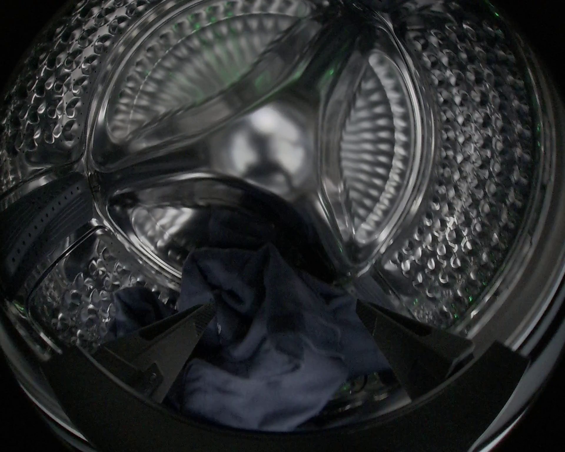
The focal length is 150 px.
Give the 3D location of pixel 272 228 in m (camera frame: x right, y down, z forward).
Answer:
(-0.013, 0.003, 0.192)

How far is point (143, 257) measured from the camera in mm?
166

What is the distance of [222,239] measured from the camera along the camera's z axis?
18.2cm

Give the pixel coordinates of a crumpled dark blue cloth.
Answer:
(277, 365)

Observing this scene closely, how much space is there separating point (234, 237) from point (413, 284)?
26.8 centimetres

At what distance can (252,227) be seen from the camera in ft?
0.617

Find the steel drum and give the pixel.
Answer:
(459, 176)

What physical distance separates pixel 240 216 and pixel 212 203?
0.120 feet

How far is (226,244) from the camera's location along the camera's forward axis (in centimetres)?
18.2

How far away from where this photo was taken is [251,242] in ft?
0.623

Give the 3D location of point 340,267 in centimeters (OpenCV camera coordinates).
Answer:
(9.7, 6.8, 23.8)

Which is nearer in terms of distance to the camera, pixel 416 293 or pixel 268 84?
pixel 268 84

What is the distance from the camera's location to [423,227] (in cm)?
19.1

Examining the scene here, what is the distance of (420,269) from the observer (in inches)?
6.94

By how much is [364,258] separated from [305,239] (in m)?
0.135

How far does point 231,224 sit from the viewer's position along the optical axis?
0.599 feet

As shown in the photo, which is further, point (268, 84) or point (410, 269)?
point (410, 269)

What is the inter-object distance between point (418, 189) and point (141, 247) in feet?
1.423
